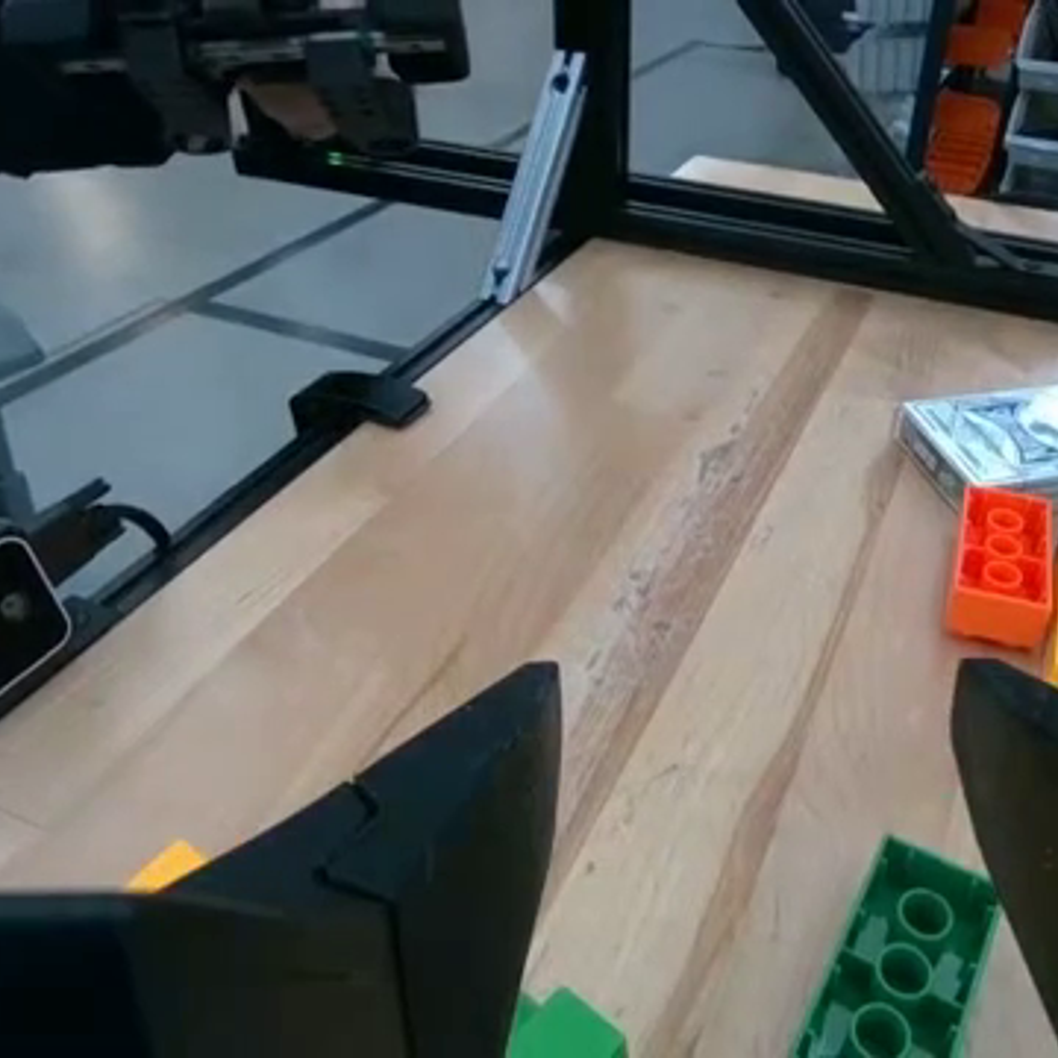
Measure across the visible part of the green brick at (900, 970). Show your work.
True span ≈ 3.1 cm
Edges: (842, 945), (968, 1000)
Apparent span = √((968 − 842)² + (1000 − 945)²) = 137 px
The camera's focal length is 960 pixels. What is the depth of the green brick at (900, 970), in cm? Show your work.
Depth = focal length × true span / apparent span = 960 × 3.1 / 137 = 21.7 cm
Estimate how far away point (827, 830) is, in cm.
26.9
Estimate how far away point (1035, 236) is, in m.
0.594
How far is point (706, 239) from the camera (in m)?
0.582
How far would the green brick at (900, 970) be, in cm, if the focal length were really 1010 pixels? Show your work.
Depth = focal length × true span / apparent span = 1010 × 3.1 / 137 = 22.9 cm
